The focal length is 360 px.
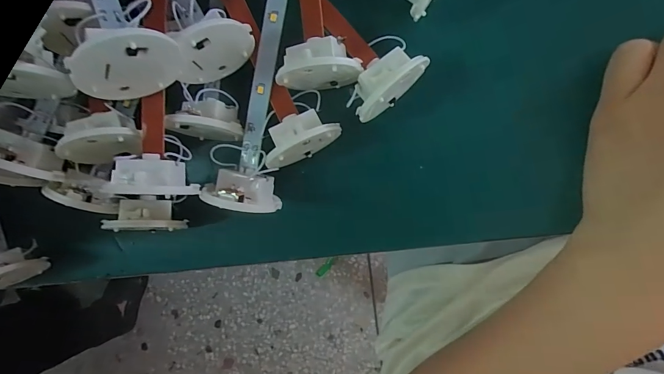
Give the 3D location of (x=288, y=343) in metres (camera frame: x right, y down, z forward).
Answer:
(-0.118, 0.422, 0.981)

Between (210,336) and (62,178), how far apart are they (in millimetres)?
956

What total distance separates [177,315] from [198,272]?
0.463 ft

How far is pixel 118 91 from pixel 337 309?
2.938 ft

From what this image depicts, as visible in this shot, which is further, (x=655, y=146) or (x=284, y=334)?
(x=284, y=334)

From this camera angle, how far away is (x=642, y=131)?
14.4cm

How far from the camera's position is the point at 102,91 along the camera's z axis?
139 millimetres

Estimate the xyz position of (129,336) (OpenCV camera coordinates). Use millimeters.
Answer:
(-558, 411, 1002)

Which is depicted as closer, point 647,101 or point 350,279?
point 647,101

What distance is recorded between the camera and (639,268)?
145 mm

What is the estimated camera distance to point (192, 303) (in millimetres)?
1003

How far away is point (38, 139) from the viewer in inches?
6.44

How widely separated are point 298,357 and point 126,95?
3.173 feet

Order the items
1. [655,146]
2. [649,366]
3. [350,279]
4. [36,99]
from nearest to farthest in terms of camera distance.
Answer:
[655,146]
[36,99]
[649,366]
[350,279]

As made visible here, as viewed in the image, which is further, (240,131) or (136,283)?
(136,283)

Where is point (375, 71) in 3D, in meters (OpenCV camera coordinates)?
(0.018, -0.049, 0.154)

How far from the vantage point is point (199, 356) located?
102.6 centimetres

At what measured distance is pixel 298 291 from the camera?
96.9 centimetres

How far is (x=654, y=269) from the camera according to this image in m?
0.142

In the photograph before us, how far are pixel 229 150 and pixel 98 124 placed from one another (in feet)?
0.182

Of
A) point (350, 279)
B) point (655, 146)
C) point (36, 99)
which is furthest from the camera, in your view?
point (350, 279)

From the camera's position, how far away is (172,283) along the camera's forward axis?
3.319 ft

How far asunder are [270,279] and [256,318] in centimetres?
11.3
